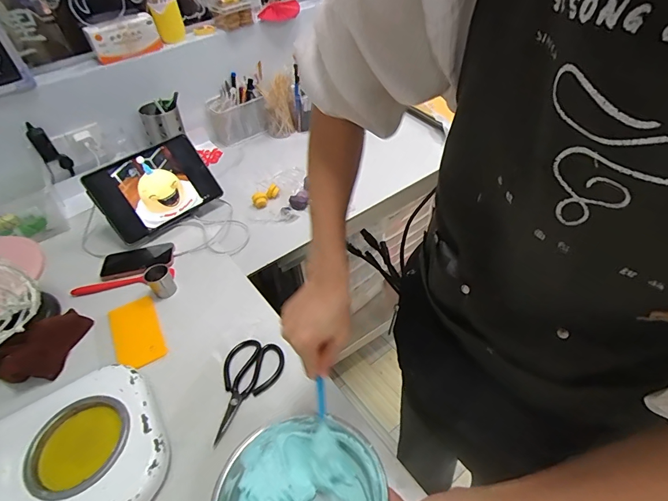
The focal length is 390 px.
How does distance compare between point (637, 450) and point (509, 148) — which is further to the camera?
point (637, 450)

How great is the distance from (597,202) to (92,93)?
116.5cm

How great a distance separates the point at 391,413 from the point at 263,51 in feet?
3.963

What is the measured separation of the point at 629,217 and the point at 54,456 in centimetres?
67.2

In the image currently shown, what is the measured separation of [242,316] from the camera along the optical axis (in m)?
0.699

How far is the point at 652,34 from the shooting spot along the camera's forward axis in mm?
167

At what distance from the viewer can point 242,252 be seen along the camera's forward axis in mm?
841

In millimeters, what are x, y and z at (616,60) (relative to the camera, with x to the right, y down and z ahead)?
(129, -87, 179)

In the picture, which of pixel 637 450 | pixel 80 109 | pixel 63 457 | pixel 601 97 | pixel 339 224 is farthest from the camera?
pixel 80 109

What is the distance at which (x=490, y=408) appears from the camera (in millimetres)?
436

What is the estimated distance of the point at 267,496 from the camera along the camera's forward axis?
0.466 m

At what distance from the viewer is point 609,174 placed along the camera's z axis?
0.211 metres

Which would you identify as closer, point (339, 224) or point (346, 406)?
point (339, 224)

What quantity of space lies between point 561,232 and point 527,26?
5.14 inches

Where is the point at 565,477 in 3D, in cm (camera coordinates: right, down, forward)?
(20.1, 19.7, 34.1)

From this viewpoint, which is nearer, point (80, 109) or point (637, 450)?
point (637, 450)

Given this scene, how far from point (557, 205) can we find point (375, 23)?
0.588 ft

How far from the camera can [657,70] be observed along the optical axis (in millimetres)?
172

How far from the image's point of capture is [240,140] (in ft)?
3.884

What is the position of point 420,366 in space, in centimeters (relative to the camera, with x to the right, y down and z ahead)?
(11.9, 16.0, 54.3)

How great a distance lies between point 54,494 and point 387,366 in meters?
1.119

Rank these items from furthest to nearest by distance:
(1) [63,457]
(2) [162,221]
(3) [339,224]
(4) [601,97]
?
(2) [162,221]
(1) [63,457]
(3) [339,224]
(4) [601,97]

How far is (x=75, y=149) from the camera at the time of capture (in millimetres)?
978
